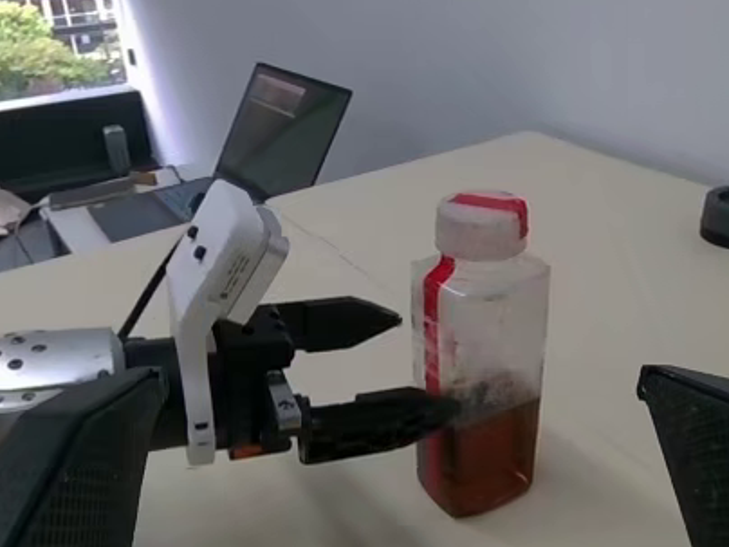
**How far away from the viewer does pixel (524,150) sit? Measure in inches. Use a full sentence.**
Seen from the camera, pixel (524,150) lies at a depth of 35.3 in.

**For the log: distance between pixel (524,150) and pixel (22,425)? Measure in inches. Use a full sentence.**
Between pixel (524,150) and pixel (22,425), the distance is 34.3 in.

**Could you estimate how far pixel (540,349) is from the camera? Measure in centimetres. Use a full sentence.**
The camera is separated from pixel (540,349) by 33.8 cm.

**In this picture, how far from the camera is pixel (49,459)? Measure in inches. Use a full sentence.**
Pixel (49,459) sits 2.6 in from the camera.

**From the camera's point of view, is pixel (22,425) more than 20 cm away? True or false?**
false

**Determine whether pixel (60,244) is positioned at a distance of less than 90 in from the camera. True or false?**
true

